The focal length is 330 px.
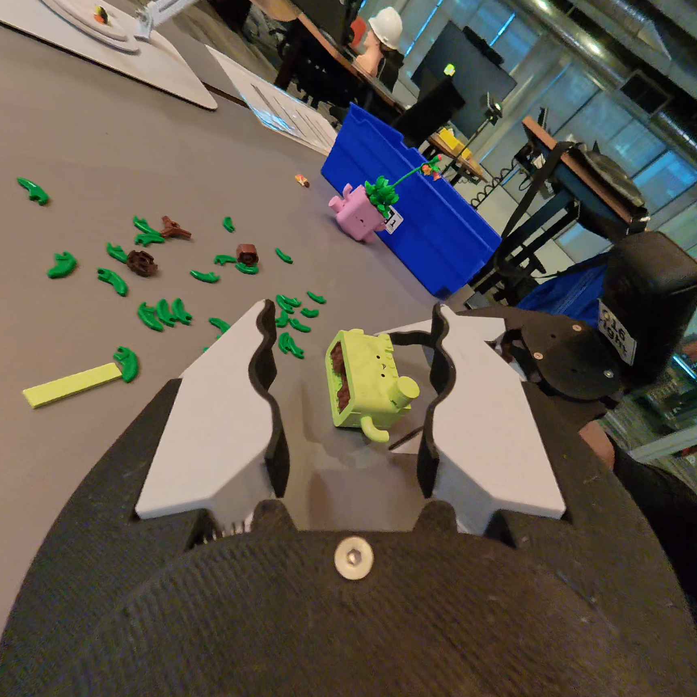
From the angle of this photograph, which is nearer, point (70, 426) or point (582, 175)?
point (70, 426)

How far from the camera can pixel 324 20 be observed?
1.296ft

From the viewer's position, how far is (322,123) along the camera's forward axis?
0.70 meters

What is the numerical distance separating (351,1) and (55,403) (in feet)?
8.46

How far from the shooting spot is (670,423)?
4214 mm

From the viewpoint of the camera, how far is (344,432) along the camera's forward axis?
0.734ft

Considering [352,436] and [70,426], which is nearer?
[70,426]

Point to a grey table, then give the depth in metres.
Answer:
(97, 129), 0.252 metres

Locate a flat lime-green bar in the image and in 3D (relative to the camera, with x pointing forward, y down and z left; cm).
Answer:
(72, 385), at (14.3, 1.5, 11.6)

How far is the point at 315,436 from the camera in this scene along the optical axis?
207 mm

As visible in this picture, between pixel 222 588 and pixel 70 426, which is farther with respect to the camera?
pixel 70 426

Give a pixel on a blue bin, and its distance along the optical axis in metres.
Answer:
[425, 217], 0.443 metres

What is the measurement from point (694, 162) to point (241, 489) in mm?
6908

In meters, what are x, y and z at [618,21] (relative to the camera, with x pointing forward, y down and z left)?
(3.580, -3.867, -3.201)

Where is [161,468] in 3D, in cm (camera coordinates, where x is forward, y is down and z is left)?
(7.0, 2.4, 3.8)

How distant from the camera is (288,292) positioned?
0.28 meters

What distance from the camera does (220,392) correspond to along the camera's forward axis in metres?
0.09

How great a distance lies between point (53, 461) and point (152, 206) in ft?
0.61

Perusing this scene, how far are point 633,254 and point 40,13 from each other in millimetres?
502

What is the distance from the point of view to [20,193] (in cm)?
18.3
